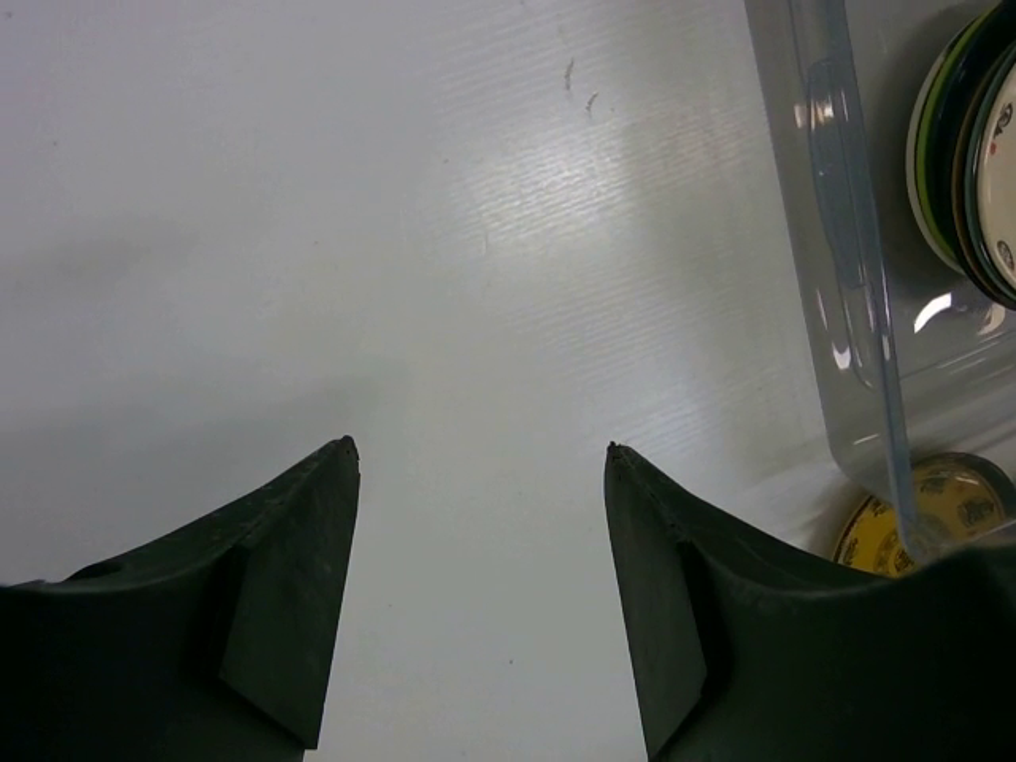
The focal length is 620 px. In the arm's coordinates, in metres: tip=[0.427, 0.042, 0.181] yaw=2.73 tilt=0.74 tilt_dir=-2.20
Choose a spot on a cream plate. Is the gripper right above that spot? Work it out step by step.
Cream plate: pixel (989, 189)
Where the gripper would land: (434, 368)
Offset right in the picture ≈ 0.269 m
Offset up in the picture ≈ 0.087 m
Picture right, in the arm's axes = (cos(yaw), sin(yaw)) = (cos(2.73), sin(2.73)) = (-0.916, 0.400)
Picture up, in the arm's axes = (-sin(yaw), cos(yaw)) = (-0.400, -0.916)
Move = offset right × picture right + offset up × picture up = 0.269 × (-0.916, 0.400) + 0.087 × (-0.400, -0.916) = (-0.281, 0.028) m
Goal = tip + move = (0.427, 0.042) + (-0.281, 0.028) = (0.146, 0.070) m
Length of the move = √((-0.281)² + 0.028²) = 0.282 m
Lined up (within 0.02 m)? 0.282 ≥ 0.02, so no
